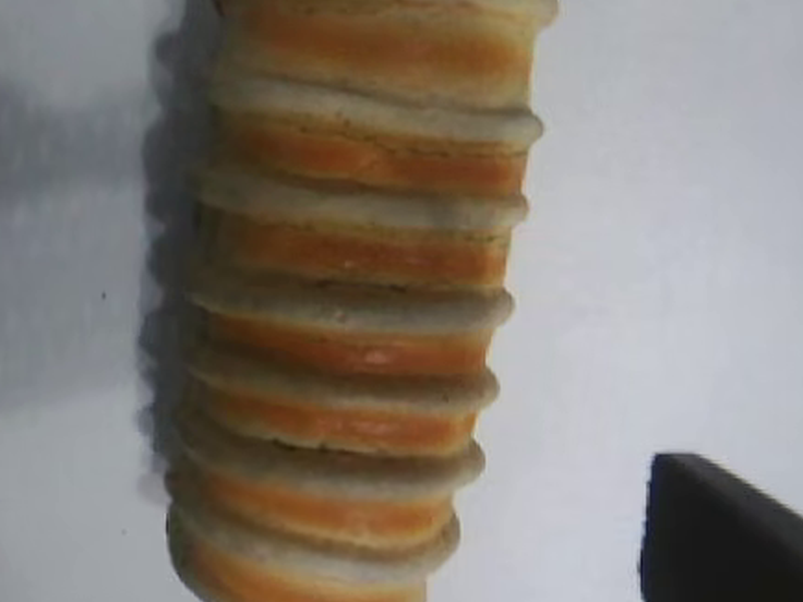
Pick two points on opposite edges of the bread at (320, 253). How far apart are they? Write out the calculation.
Real span ≈ 5.4 cm
Opposite edges: (198, 242), (505, 270)
Span in the image = √((505 - 198)² + (270 - 242)²) = 308 px
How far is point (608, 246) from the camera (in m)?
0.201
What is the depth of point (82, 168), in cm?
18.8
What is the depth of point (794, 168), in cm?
20.1
